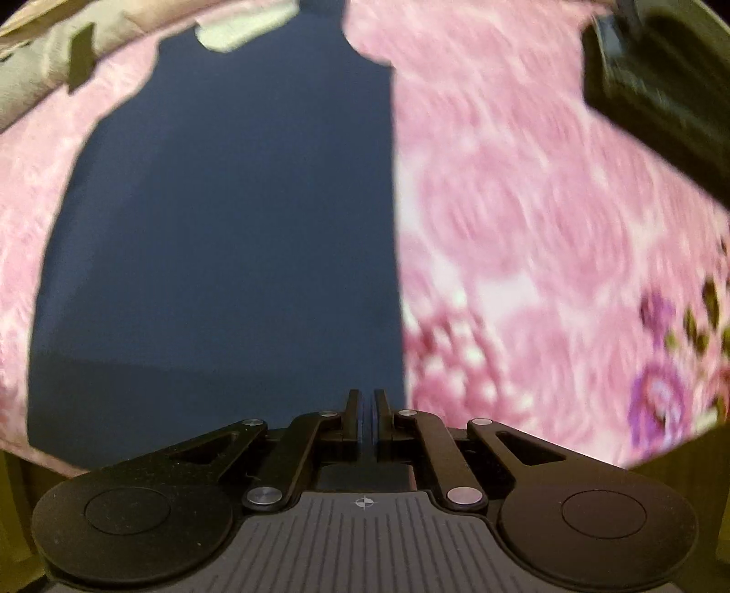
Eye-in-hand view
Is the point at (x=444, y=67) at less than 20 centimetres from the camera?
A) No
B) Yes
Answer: A)
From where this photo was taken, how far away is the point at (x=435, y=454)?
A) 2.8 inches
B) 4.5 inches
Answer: A)
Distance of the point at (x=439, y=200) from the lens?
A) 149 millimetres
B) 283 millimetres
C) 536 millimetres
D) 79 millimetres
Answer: B)
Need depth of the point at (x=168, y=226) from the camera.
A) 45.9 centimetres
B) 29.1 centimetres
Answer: B)
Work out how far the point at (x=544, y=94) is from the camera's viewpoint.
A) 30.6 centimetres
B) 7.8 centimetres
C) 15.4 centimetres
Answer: A)
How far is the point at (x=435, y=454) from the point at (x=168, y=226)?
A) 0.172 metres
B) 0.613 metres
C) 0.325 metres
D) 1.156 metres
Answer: C)
